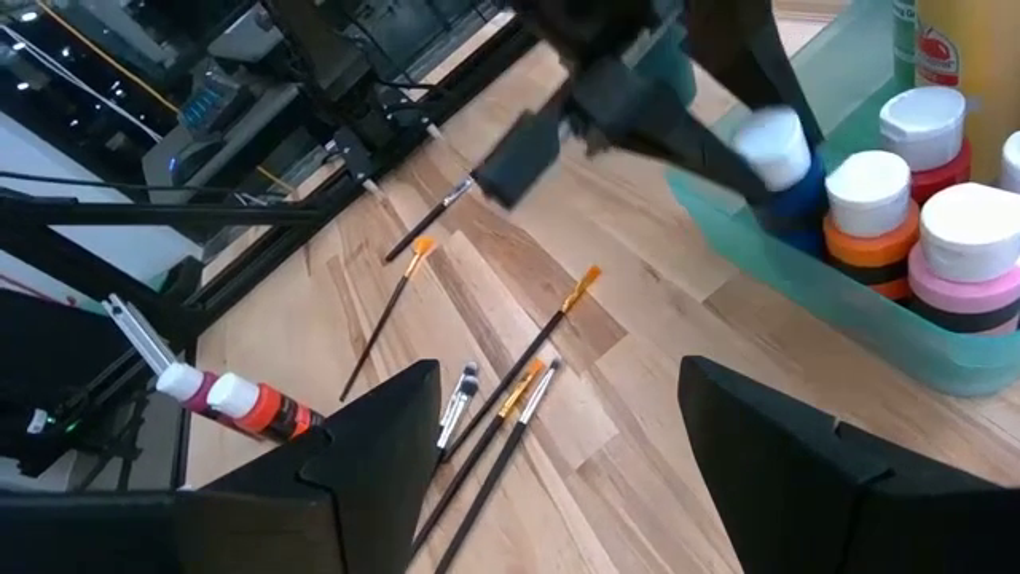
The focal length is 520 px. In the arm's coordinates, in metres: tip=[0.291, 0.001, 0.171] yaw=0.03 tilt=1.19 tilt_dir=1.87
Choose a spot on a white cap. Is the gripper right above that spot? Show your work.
White cap: at (770, 142)
Going straight down, the gripper lands at: (776, 572)
Offset right in the picture: about 0.064 m
Offset up in the picture: about 0.120 m
Picture right, in the arm's axes = (cos(yaw), sin(yaw)) = (cos(0.03), sin(0.03)) = (1.000, 0.030)
Picture up, in the arm's axes = (-sin(yaw), cos(yaw)) = (-0.030, 1.000)
Move = offset right * picture right + offset up * picture up = 0.064 * (1.000, 0.030) + 0.120 * (-0.030, 1.000) = (0.060, 0.122) m
Goal = tip + move = (0.291, 0.001) + (0.060, 0.122) = (0.351, 0.123) m
Distance to move = sqrt(0.060^2 + 0.122^2) = 0.136 m
Lined up (within 0.02 m)? 0.136 >= 0.02, so no
